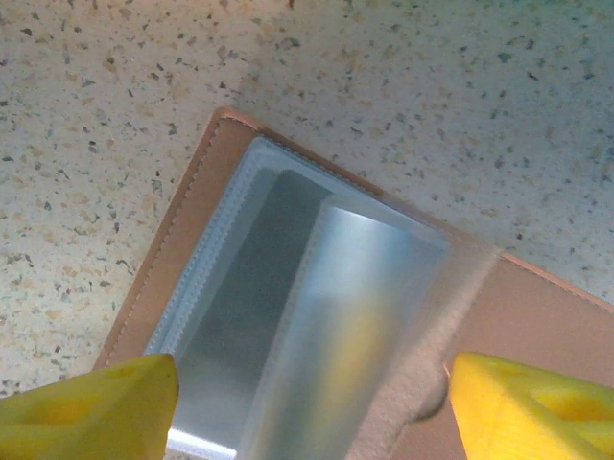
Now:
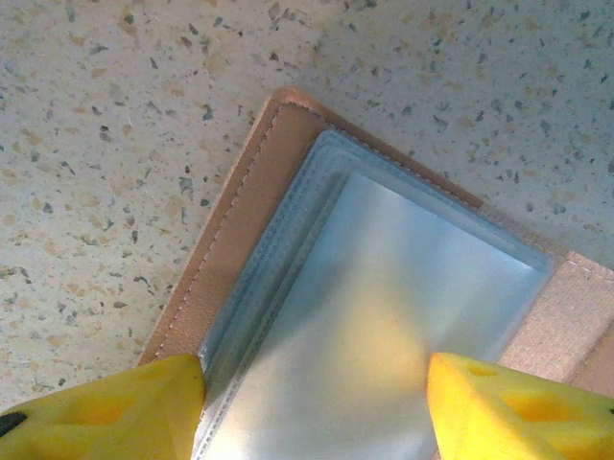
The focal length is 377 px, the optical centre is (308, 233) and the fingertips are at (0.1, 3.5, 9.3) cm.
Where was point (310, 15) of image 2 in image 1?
[249, 54]
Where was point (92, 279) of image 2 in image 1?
[83, 262]
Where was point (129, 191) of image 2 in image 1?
[111, 191]
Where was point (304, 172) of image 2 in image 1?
[240, 171]
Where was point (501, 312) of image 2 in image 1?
[416, 282]
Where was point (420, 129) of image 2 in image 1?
[340, 138]
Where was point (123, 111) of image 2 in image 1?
[107, 129]
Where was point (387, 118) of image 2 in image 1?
[313, 129]
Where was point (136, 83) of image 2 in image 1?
[117, 108]
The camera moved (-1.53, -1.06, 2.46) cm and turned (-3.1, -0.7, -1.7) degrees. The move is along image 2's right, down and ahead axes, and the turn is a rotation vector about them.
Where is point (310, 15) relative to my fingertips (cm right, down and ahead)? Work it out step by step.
In image 1: (249, 54)
Lens distortion: small
Corrected for the turn = (249, 54) rotated by (3.1, 0.7, 1.7) degrees = (258, 27)
Shift in x = 258 - 310 = -52 px
Pixels from centre = 258 - 308 = -50 px
Depth = (focal length * move right - pixels from centre * move ahead) / shift = (377 * (-1.53) - (-50) * 2.46) / (-52) = (-576.81 - (-123)) / (-52) = -453.81 / (-52) = 8.7 cm
Right of the camera = (x - centre x) * depth / focal length = (310 - 308) * 8.7 / 377 = 0.0 cm
Down from the camera = (y - centre y) * depth / focal length = (15 - 233) * 8.7 / 377 = -5.0 cm
From the fingertips = (right, down, depth) - fingertips = (0.0, -5.0, 8.7) - (0.1, 3.5, 9.3) = (-0.1, -8.5, -0.6) cm
Between the fingers? no
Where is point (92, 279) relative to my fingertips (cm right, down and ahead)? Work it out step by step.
In image 1: (83, 262)
Lens distortion: small
Corrected for the turn = (83, 262) rotated by (3.1, 0.7, 1.7) degrees = (89, 235)
Shift in y = 235 - 279 = -44 px
Pixels from centre = 235 - 233 = 2 px
Depth = (focal length * move down - pixels from centre * move ahead) / shift = (377 * (-1.06) - 2 * 2.46) / (-44) = (-399.62 - 4.92) / (-44) = -404.54 / (-44) = 9.2 cm
Right of the camera = (x - centre x) * depth / focal length = (92 - 308) * 9.2 / 377 = -5.3 cm
Down from the camera = (y - centre y) * depth / focal length = (279 - 233) * 9.2 / 377 = 1.1 cm
From the fingertips = (right, down, depth) - fingertips = (-5.3, 1.1, 9.2) - (0.1, 3.5, 9.3) = (-5.4, -2.4, -0.1) cm
Between the fingers? no
